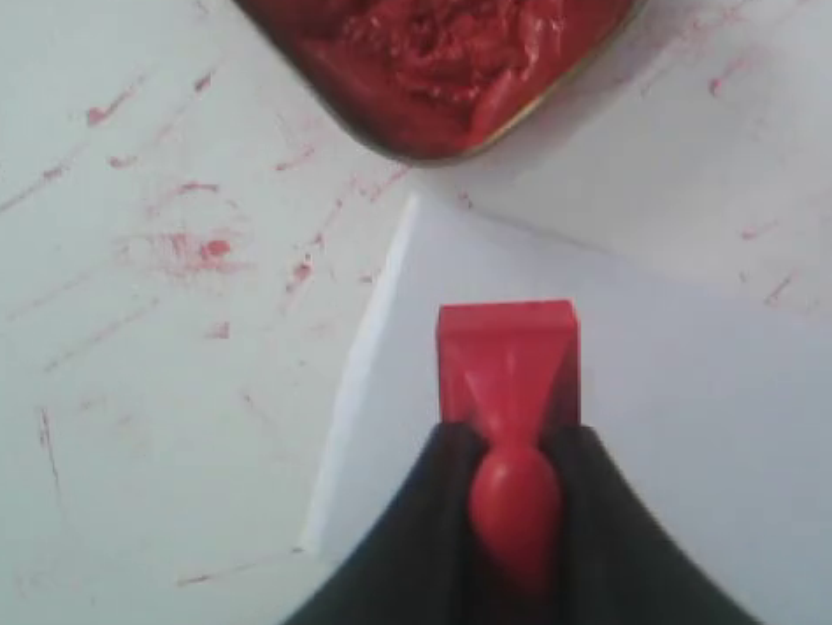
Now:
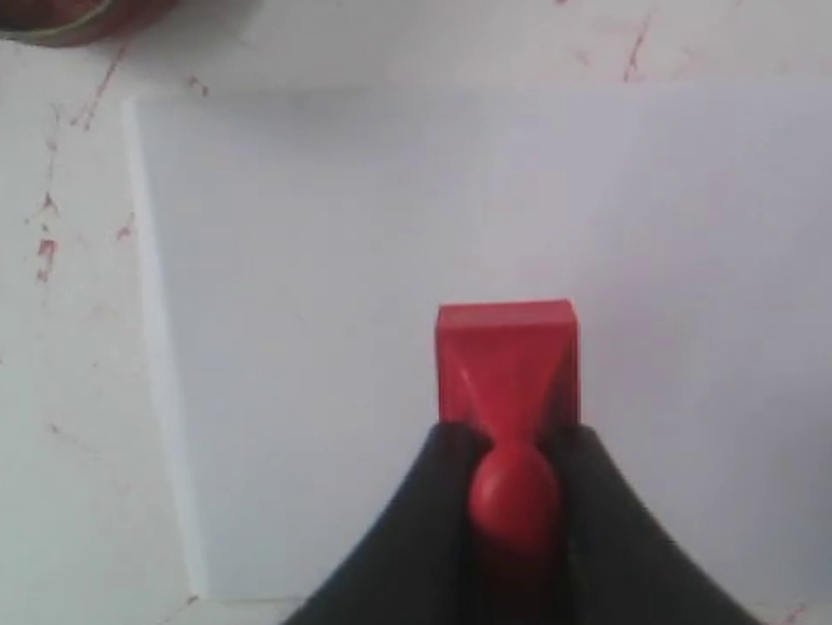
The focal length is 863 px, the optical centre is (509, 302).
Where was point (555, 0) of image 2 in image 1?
[741, 235]
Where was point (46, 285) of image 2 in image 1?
[290, 295]
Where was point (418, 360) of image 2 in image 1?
hidden
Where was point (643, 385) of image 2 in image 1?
[694, 506]
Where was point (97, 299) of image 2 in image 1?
[326, 319]
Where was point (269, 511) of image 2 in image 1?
hidden
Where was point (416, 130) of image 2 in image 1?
[609, 284]
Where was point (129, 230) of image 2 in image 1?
[371, 280]
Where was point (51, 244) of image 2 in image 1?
[307, 269]
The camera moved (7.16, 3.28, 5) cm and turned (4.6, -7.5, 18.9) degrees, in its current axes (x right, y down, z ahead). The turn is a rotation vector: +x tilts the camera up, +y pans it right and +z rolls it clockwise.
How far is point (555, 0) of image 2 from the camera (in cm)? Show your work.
In image 1: (741, 235)
Lens distortion: small
Corrected for the turn = (741, 235) rotated by (-4.6, 7.5, -18.9) degrees = (839, 209)
Shift in x = 839 − 555 = 284 px
Pixels from centre = 839 − 509 = 330 px
Depth = (focal length × move right − pixels from centre × move ahead) ÷ shift = (863 × 7.16 − 330 × 5) ÷ 284 = (6179.08 − 1650) ÷ 284 = 4529.08 ÷ 284 = 15.9 cm
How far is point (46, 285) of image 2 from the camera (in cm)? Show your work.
In image 1: (290, 295)
Lens distortion: small
Corrected for the turn = (290, 295) rotated by (-4.6, 7.5, -18.9) degrees = (425, 414)
Shift in x = 425 − 46 = 379 px
Pixels from centre = 425 − 509 = -84 px
Depth = (focal length × move right − pixels from centre × move ahead) ÷ shift = (863 × 7.16 − (-84) × 5) ÷ 379 = (6179.08 − (-420)) ÷ 379 = 6599.08 ÷ 379 = 17.4 cm
